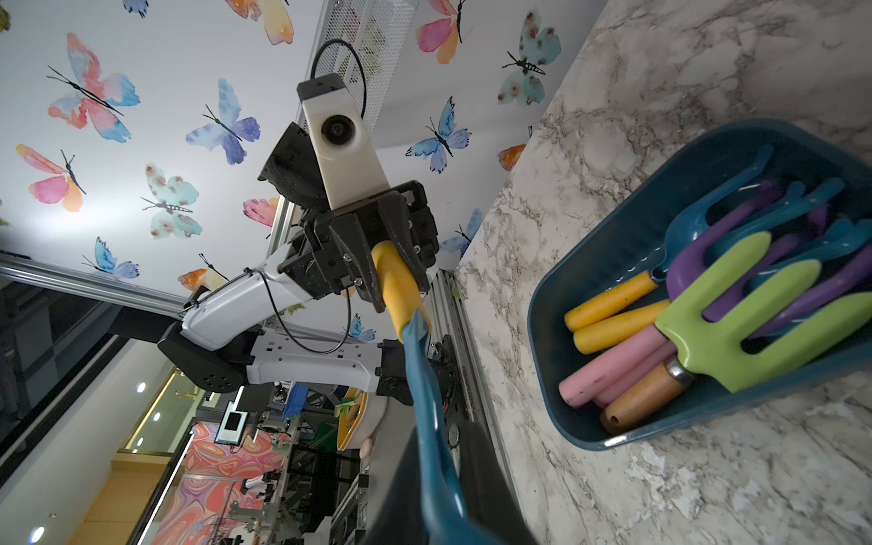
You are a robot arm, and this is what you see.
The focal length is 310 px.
Q1. How far left/right must the TCP travel to sit in line with the pink handle at (610, 366)?
A1. I'd say 14.8 centimetres to the right.

Q2. How deep is the pink handle at (610, 366) relative to the fingertips, in the gripper's pointing direction?
A2. Something like 14.1 centimetres.

